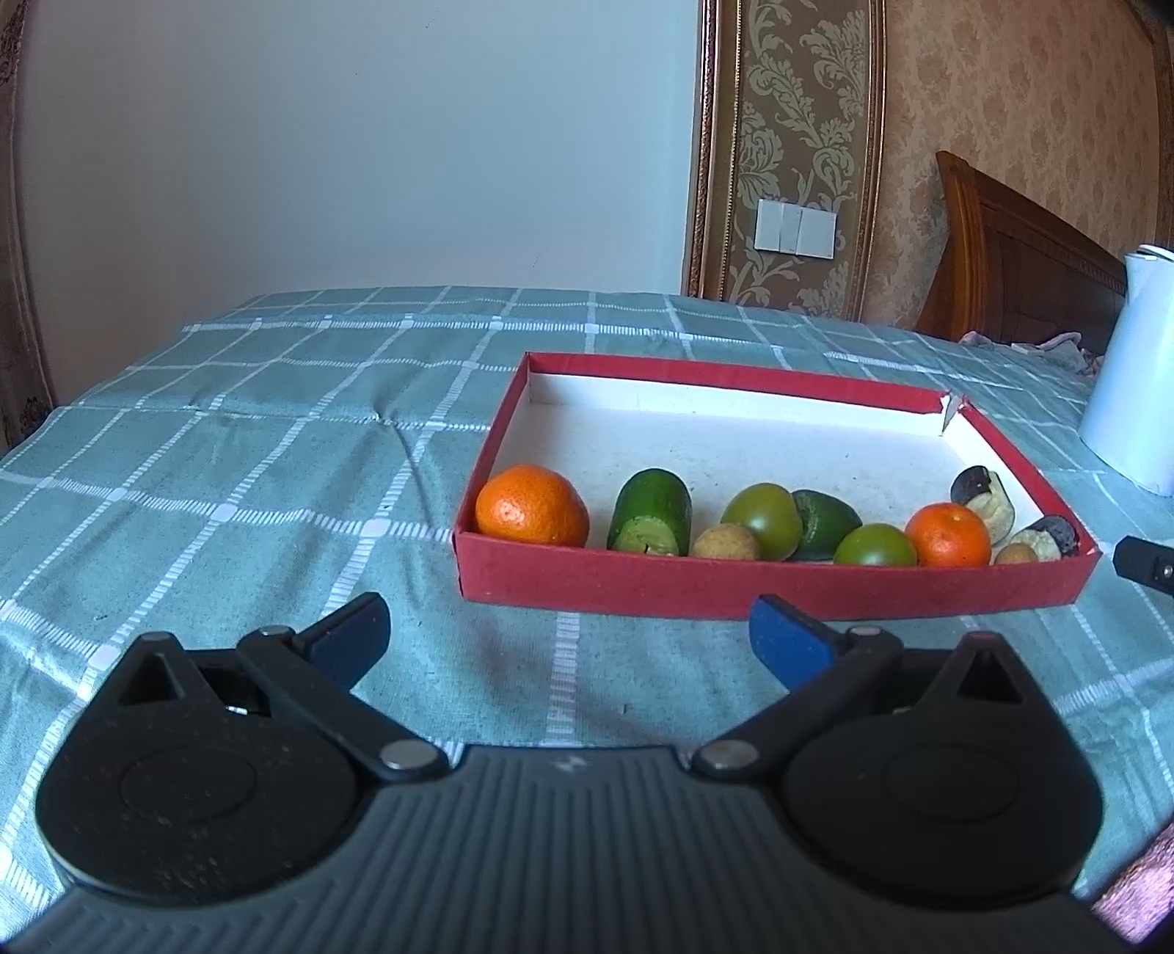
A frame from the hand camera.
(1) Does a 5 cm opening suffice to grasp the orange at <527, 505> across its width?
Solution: yes
